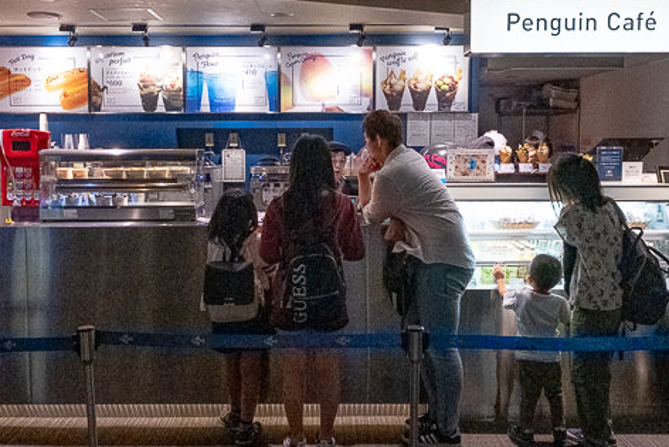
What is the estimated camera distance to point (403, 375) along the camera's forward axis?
14.0ft

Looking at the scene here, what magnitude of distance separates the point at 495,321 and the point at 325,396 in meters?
1.30

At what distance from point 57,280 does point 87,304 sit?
0.24 metres

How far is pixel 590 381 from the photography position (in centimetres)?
372

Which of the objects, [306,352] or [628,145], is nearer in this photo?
[306,352]

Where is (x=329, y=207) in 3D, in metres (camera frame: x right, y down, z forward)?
(-0.03, -0.08, 3.44)

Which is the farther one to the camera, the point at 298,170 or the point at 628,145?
the point at 628,145

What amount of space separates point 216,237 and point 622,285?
222 centimetres

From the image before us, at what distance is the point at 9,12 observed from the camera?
6.16 metres

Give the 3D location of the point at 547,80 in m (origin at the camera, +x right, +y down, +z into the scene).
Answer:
(3.24, -2.19, 10.12)

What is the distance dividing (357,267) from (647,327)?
1.88 meters

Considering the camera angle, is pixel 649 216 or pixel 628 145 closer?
pixel 649 216

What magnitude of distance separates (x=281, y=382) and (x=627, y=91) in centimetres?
588

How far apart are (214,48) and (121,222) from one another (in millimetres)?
3141

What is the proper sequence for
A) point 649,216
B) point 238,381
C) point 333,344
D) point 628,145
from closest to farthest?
point 333,344 < point 238,381 < point 649,216 < point 628,145

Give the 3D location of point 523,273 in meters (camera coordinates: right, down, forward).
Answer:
(1.30, 0.34, 4.63)

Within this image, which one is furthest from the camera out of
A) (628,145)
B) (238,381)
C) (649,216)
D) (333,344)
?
(628,145)

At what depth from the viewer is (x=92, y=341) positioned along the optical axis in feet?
9.43

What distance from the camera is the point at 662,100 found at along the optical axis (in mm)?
6890

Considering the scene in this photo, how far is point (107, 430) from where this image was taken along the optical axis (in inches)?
165

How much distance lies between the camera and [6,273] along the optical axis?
13.9 feet

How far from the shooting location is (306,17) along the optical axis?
6.46m

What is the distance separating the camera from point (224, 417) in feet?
13.6
